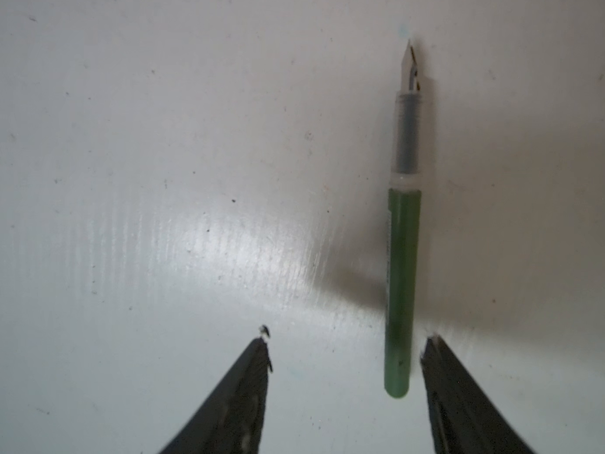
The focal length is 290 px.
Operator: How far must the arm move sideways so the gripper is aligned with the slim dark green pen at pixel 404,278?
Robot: About 0.9 inches right, I think.
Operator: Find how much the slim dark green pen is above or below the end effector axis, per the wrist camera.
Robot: I'd say 0.3 inches up.
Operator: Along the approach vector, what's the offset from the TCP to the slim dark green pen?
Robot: 0.9 inches along the approach axis.
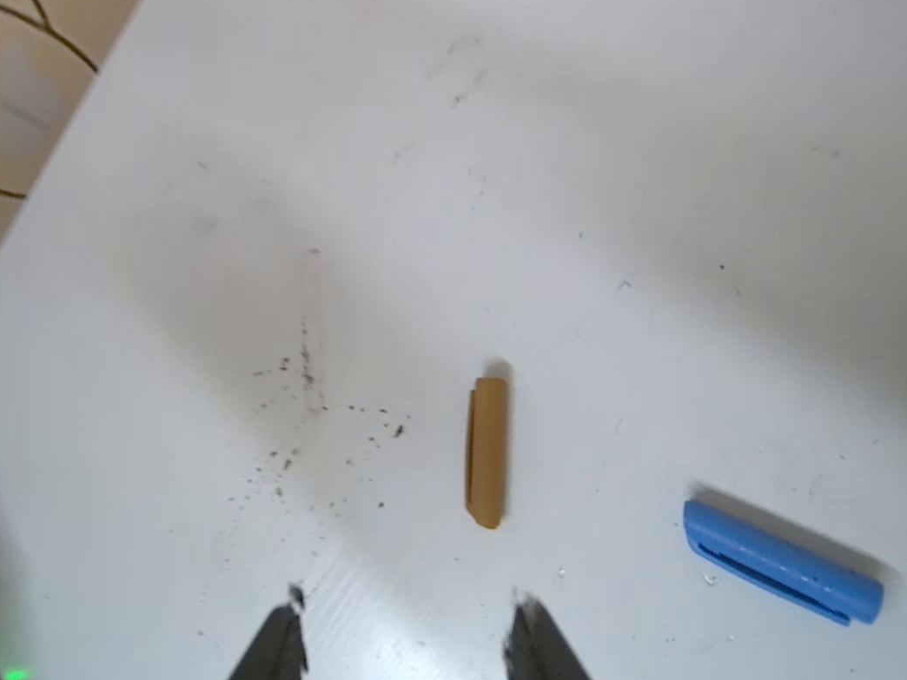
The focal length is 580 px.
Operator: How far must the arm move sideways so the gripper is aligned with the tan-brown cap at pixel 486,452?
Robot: About 1.5 inches right, I think.
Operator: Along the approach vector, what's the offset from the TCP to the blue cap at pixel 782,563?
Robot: 2.9 inches along the approach axis.
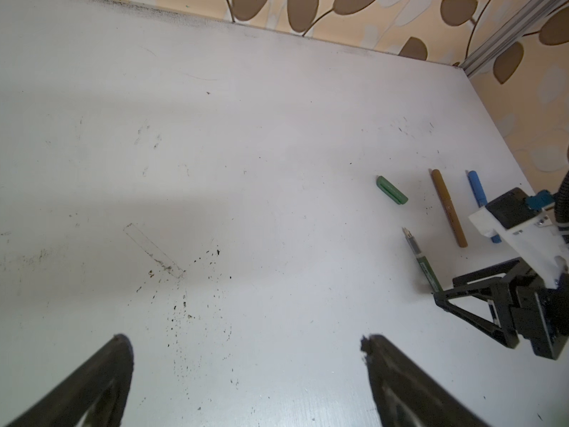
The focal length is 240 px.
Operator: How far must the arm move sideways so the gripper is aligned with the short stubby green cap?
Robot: About 9.5 inches right, I think.
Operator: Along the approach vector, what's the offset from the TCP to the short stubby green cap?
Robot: 12.2 inches along the approach axis.
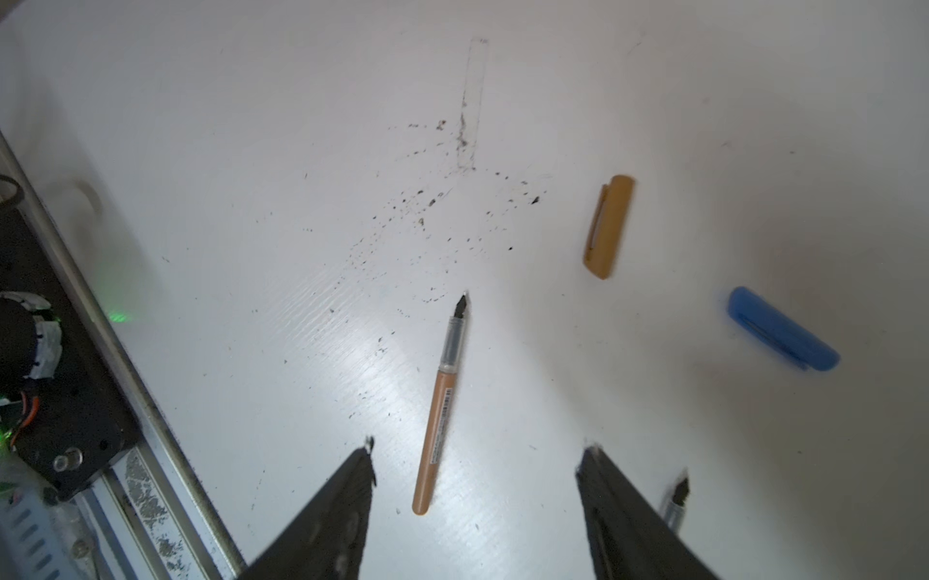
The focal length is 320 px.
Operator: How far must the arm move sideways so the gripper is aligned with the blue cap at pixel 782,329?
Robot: About 6.7 inches right, I think.
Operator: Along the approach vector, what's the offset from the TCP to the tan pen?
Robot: 3.0 inches along the approach axis.
